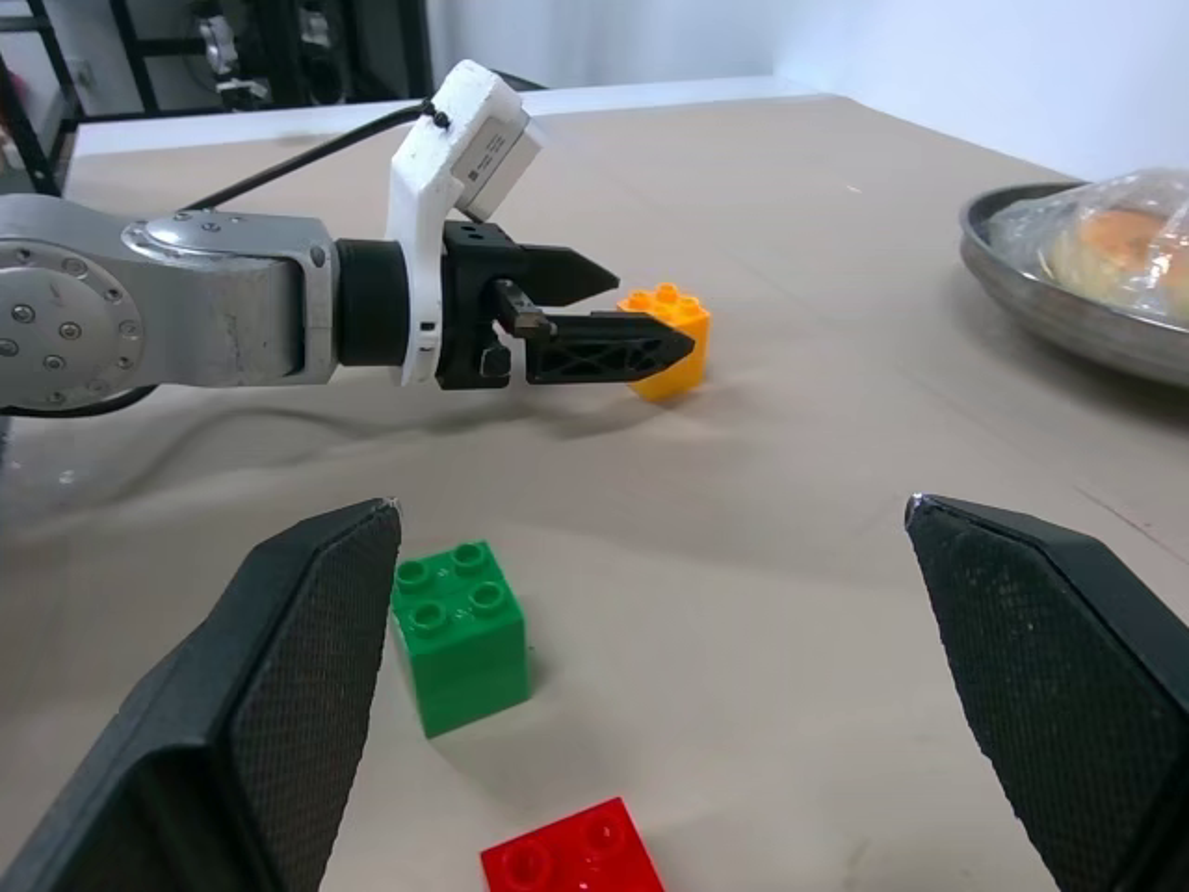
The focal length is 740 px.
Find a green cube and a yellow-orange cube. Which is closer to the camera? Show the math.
Green cube: at (457, 630), depth ≈ 18.3 cm
Yellow-orange cube: at (688, 368), depth ≈ 32.8 cm
Compare the depths: 18.3 < 32.8
Closer: green cube
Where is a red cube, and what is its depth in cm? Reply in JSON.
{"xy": [578, 861], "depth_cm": 14.0}
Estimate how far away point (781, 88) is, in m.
0.845
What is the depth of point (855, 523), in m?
0.266
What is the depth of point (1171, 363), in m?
0.295
